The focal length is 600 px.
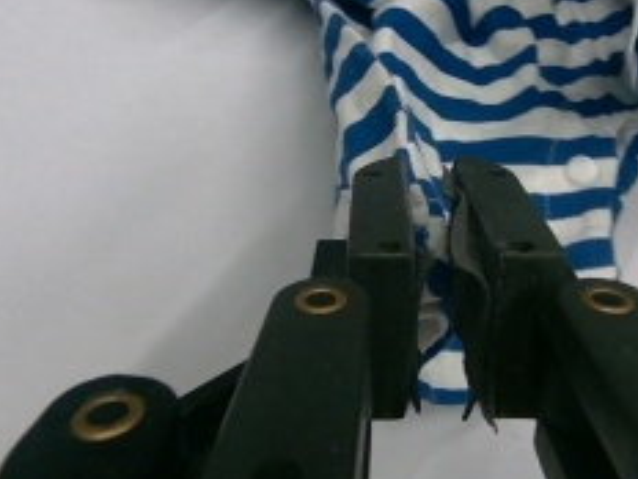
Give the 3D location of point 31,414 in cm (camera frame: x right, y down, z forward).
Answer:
(-5.9, 3.6, 13.2)

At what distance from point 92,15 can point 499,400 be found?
16.1cm

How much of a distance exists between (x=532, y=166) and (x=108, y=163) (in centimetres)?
11.6

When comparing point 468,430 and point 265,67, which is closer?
point 468,430

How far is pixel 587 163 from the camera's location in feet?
0.551

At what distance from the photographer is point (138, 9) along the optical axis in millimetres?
185

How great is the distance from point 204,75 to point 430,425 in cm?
11.5

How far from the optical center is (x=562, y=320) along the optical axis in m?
0.071

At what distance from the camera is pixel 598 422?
0.196ft

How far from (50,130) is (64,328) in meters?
0.054

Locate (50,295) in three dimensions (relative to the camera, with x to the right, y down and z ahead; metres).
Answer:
(-0.061, 0.013, 0.143)

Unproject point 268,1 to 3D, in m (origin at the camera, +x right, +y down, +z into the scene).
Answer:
(-0.016, -0.077, 0.194)

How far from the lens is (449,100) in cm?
17.1

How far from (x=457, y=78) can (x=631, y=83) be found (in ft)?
0.199

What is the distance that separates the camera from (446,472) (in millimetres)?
137

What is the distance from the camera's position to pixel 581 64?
188 mm

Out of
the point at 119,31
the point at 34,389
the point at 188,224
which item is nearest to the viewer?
the point at 34,389

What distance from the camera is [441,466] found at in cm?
13.8

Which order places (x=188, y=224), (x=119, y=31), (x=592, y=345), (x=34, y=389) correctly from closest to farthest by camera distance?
1. (x=592, y=345)
2. (x=34, y=389)
3. (x=188, y=224)
4. (x=119, y=31)

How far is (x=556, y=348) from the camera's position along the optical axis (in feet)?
0.236

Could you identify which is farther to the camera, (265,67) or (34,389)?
(265,67)

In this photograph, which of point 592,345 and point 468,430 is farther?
point 468,430

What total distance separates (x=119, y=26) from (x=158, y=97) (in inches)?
1.11
